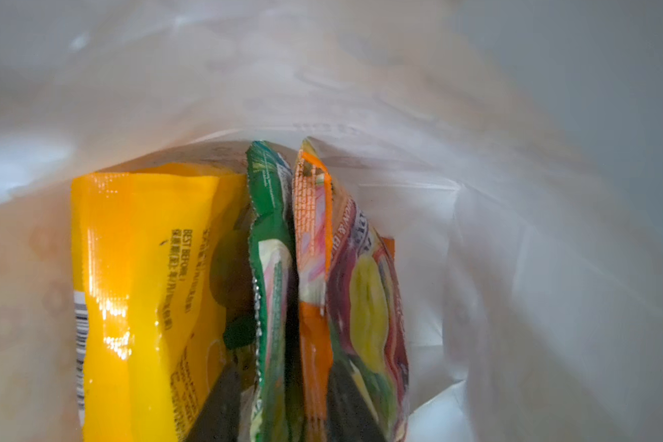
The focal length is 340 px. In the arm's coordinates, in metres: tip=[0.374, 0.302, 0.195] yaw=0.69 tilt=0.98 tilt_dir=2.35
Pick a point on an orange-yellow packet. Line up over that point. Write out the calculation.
Orange-yellow packet: at (142, 307)
Spot straight below the gripper: (279, 381)
Offset right in the image ~ -0.053 m
Offset up in the image ~ 0.023 m
Image right, in the arm's axes = (cos(yaw), sin(yaw)) = (cos(0.69), sin(0.69)) = (0.771, 0.637)
Image up, in the arm's axes = (-sin(yaw), cos(yaw)) = (-0.637, 0.771)
Move = offset right * image right + offset up * image up = -0.053 * (0.771, 0.637) + 0.023 * (-0.637, 0.771) = (-0.056, -0.016) m
Goal = tip + move = (0.374, 0.302) + (-0.056, -0.016) = (0.318, 0.286) m
Length of the move = sqrt((-0.056)**2 + (-0.016)**2) = 0.058 m
Lined up to begin with (within 0.02 m)? 0.058 >= 0.02, so no
